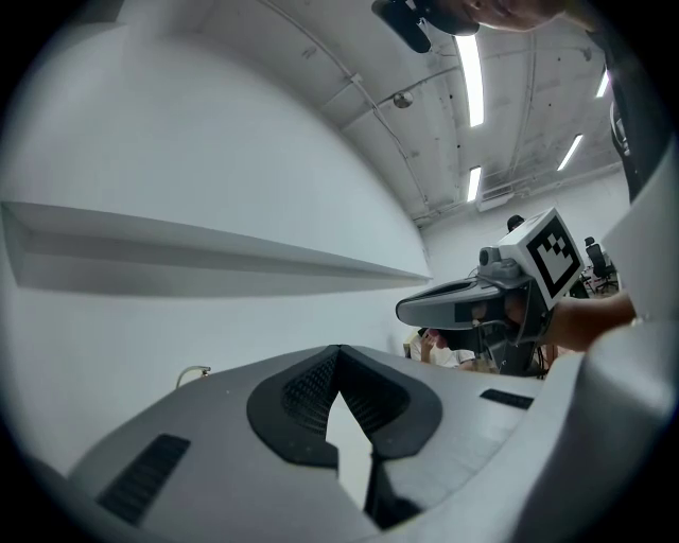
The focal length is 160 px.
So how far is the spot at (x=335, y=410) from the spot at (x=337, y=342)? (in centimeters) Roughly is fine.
about 34 cm
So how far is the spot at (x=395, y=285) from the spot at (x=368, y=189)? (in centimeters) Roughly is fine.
about 106 cm
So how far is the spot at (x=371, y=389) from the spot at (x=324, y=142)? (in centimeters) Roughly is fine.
about 138 cm
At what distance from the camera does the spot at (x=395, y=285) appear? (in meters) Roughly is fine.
about 1.73 m
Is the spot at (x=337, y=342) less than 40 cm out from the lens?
no
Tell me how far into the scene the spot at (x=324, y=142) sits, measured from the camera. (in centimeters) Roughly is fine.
about 101 cm
